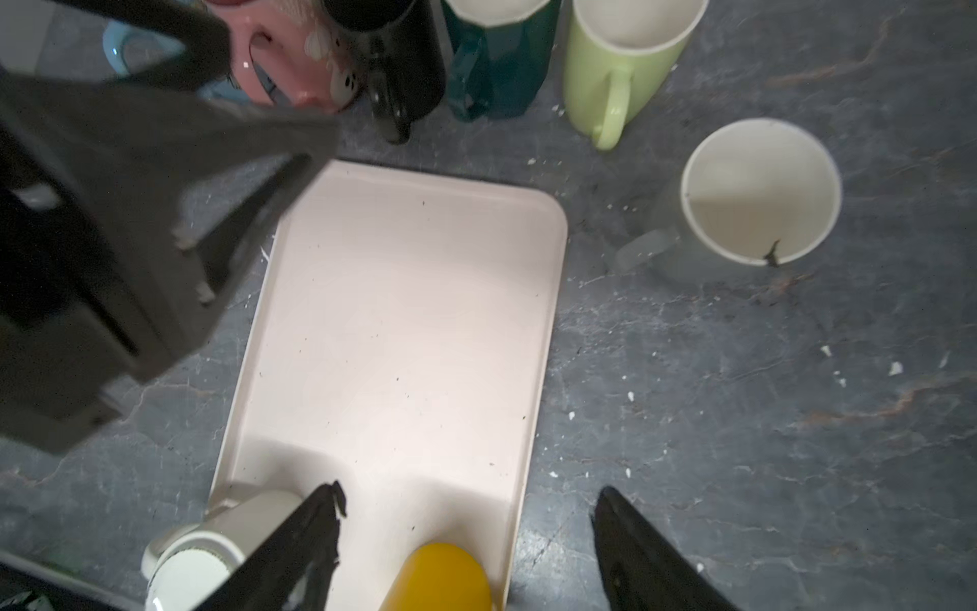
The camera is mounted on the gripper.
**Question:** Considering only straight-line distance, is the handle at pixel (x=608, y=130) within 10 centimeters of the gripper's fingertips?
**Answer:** no

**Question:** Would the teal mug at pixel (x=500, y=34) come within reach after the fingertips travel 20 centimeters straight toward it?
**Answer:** no

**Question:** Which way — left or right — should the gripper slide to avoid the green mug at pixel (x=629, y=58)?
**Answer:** left

